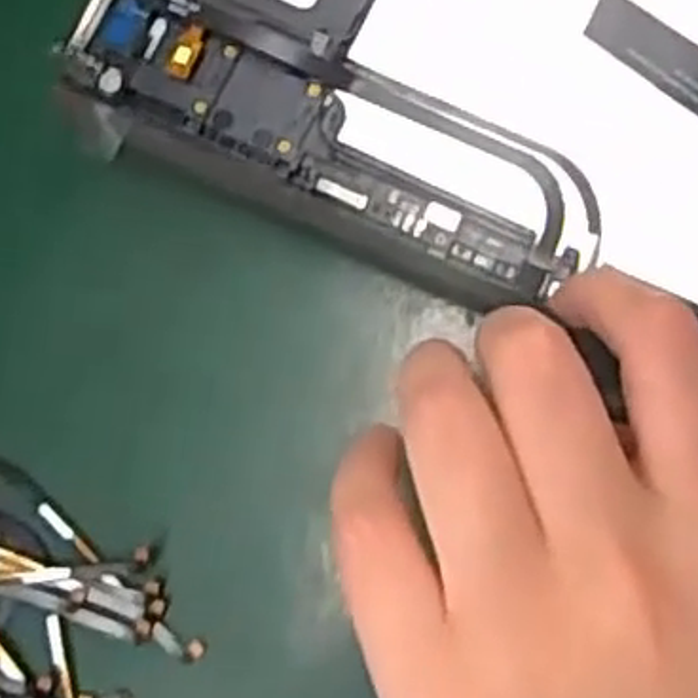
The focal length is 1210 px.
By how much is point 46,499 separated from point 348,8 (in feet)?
0.448

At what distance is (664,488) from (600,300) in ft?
0.145

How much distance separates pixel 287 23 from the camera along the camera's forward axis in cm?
28.1

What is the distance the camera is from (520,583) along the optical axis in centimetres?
20.9

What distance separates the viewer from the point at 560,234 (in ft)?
0.876

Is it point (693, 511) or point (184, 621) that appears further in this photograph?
point (184, 621)

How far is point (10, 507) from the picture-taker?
30.3 cm

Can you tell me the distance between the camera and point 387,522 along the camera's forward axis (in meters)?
0.219

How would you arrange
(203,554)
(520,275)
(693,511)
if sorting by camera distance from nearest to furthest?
1. (693,511)
2. (520,275)
3. (203,554)

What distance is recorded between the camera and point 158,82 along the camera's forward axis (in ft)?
0.923

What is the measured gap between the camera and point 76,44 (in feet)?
0.930

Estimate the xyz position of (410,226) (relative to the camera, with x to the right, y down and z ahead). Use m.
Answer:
(0.014, -0.028, 0.270)

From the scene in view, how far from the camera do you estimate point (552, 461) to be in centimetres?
21.3

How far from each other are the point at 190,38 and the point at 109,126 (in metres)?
0.028

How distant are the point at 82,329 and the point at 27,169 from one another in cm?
4.3

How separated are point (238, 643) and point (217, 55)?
0.444ft

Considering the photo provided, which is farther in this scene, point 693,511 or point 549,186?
point 549,186

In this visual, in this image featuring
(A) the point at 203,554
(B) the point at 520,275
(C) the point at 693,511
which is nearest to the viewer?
(C) the point at 693,511

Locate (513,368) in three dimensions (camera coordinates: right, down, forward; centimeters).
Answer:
(3.0, 0.4, 22.1)

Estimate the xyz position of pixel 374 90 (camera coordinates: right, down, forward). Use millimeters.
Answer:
(6, -60, 277)

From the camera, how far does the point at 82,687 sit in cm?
29.6

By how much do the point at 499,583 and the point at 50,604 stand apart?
0.130 metres

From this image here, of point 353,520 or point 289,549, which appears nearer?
point 353,520
